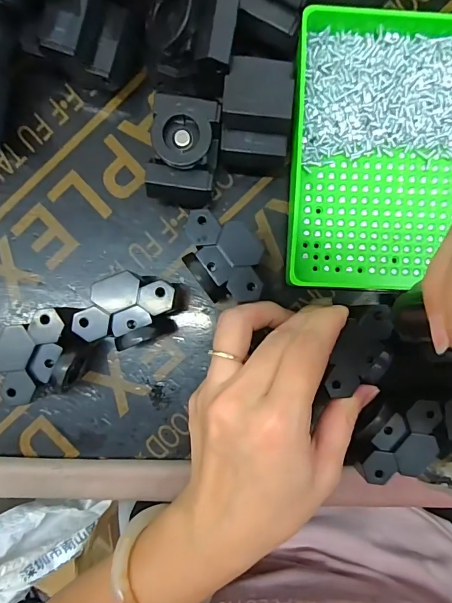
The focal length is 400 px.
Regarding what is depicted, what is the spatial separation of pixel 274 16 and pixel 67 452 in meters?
0.291

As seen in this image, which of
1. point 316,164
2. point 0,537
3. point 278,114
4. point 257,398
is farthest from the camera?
point 0,537

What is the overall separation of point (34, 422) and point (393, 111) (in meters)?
0.295

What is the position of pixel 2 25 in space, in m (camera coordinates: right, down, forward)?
(-0.123, -0.150, 0.247)

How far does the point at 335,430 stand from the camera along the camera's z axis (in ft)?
0.691

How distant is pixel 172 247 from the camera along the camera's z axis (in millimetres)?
267

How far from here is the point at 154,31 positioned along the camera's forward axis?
0.240 metres

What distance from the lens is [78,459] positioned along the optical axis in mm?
263

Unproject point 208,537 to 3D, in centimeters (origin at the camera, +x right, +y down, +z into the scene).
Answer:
(-0.9, 12.2, 19.4)

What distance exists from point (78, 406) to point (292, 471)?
6.00 inches

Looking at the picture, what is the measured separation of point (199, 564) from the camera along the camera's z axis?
0.644 ft

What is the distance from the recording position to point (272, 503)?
7.23 inches

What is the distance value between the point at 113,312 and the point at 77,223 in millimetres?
78

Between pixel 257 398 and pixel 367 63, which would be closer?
pixel 257 398

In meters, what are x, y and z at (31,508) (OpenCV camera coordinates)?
(-0.197, 0.212, 0.394)

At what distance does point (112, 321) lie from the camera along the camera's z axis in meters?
0.226

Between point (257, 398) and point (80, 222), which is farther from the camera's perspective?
point (80, 222)

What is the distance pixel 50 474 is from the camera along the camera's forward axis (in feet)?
0.826

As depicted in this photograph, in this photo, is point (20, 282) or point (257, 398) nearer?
point (257, 398)

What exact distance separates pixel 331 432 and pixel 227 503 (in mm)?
66

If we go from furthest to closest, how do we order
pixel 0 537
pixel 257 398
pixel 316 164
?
pixel 0 537 → pixel 316 164 → pixel 257 398

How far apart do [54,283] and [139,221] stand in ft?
0.223

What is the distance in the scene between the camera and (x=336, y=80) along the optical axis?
0.807 feet
